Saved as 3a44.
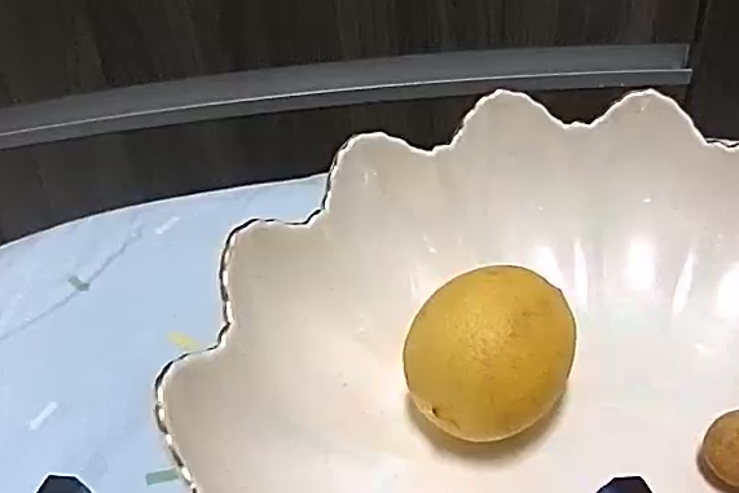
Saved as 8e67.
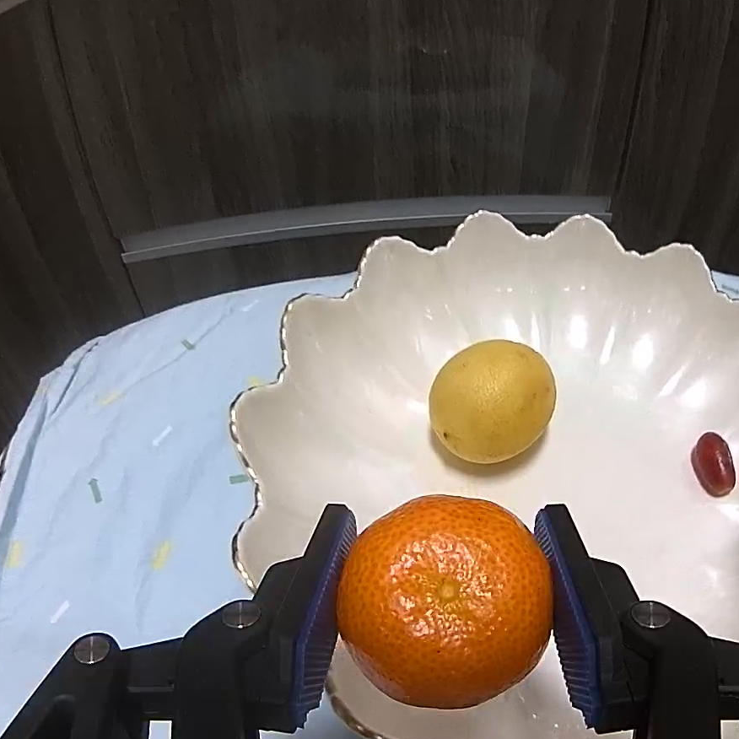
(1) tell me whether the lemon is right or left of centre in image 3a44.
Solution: Right
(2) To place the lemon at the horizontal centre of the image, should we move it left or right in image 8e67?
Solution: Left
